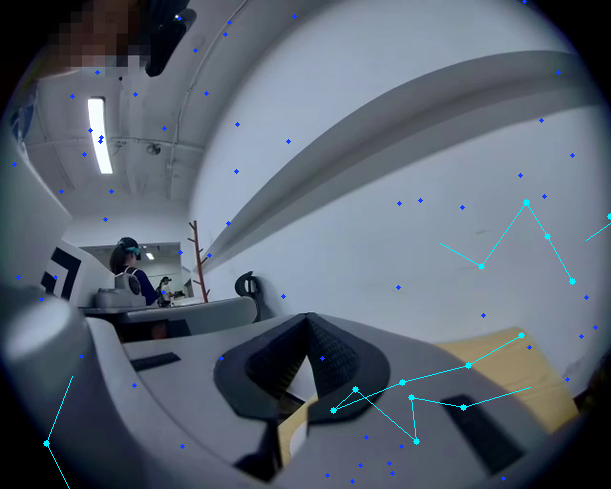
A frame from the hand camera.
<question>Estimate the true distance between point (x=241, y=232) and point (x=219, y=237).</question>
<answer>19.4 centimetres.</answer>
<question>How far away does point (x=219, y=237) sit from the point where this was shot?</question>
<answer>109.2 centimetres.</answer>
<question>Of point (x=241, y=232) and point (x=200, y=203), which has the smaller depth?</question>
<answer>Point (x=241, y=232).</answer>
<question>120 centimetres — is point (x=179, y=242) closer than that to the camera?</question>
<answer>No.</answer>
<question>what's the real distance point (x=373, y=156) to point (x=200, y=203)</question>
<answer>200.6 centimetres.</answer>
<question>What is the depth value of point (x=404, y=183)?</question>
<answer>41.0 centimetres.</answer>
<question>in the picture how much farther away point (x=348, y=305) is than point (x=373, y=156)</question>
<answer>9.3 centimetres.</answer>
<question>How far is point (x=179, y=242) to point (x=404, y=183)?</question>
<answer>403.2 centimetres.</answer>
